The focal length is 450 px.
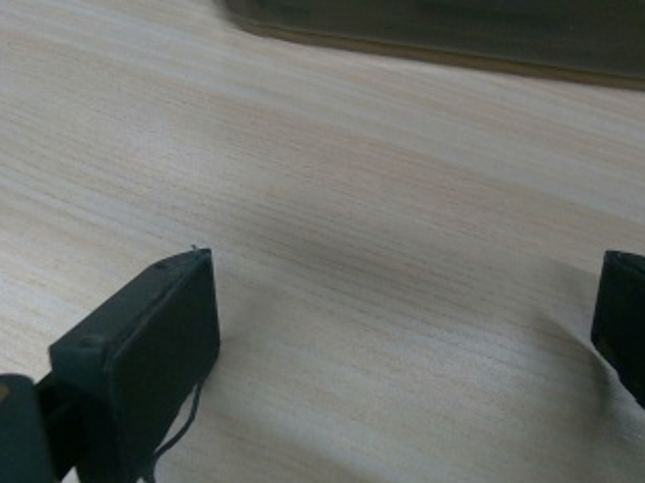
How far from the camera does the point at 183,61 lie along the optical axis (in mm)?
151

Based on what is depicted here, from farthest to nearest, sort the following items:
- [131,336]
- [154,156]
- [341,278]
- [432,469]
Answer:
1. [154,156]
2. [341,278]
3. [432,469]
4. [131,336]

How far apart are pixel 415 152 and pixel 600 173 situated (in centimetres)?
5.3

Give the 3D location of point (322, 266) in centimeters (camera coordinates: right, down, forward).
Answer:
(0.0, 0.6, 11.3)

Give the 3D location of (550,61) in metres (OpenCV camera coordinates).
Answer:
(0.075, -0.059, 0.140)

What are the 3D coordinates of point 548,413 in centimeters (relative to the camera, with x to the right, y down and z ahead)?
(4.9, 3.7, 9.3)

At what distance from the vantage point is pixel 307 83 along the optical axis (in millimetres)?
143

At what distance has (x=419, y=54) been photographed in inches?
5.79

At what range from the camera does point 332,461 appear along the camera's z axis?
0.302ft

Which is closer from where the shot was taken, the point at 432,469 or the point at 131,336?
the point at 131,336

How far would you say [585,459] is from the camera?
3.46 inches

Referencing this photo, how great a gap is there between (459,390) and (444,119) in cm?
7.9

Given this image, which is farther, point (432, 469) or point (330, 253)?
point (330, 253)

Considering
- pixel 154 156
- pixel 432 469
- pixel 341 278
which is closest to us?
pixel 432 469

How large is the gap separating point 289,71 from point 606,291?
0.368 feet

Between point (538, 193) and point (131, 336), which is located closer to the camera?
point (131, 336)

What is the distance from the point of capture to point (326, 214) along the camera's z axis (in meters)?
0.12

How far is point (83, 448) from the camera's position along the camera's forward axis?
6.1 centimetres

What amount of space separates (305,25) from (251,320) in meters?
0.10

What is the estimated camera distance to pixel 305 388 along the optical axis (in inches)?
3.91

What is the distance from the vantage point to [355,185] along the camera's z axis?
124 millimetres

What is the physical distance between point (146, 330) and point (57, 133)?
0.10m

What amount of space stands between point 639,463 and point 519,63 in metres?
0.12
